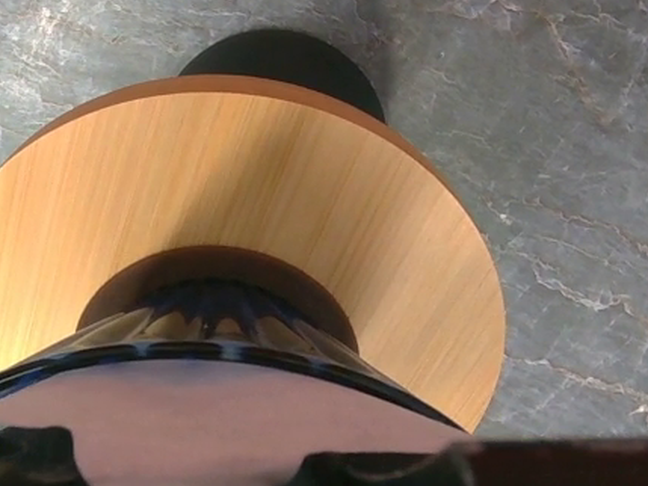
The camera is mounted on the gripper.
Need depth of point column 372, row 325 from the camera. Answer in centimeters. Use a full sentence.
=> From where the picture was taken, point column 372, row 325 is about 13.4 cm away.
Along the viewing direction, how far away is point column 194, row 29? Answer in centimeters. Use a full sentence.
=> Point column 194, row 29 appears at a camera distance of 24.6 cm.
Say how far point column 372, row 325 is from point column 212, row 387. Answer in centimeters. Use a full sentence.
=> The segment joining point column 372, row 325 and point column 212, row 387 has a length of 6.3 cm.
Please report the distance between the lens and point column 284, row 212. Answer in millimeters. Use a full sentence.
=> The estimated depth of point column 284, row 212 from the camera is 119 mm.
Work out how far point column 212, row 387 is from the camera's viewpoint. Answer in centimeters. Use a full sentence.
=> The depth of point column 212, row 387 is 7.6 cm.
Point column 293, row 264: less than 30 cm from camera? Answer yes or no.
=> yes
